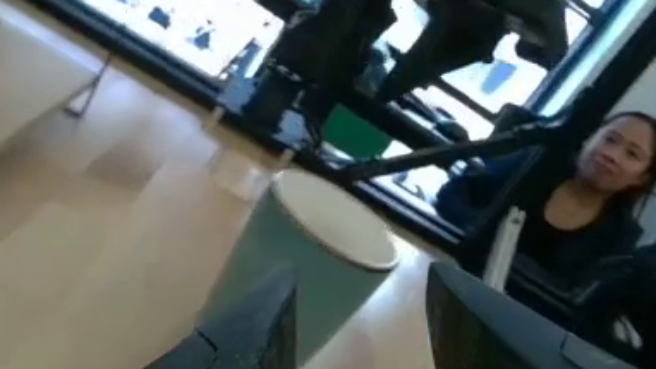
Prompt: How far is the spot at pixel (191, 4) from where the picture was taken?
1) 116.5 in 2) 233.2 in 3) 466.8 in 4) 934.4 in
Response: 1)

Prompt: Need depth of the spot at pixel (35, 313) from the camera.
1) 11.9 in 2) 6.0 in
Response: 1)

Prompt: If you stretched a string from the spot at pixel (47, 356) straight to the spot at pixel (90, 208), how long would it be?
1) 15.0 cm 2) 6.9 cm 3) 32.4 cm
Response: 1)

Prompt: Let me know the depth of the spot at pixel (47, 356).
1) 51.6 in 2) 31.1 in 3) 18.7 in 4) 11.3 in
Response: 4)

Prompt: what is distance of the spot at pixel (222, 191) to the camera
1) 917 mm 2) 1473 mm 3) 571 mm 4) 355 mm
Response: 3)

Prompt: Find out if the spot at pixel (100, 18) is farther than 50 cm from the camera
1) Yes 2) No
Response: 1)

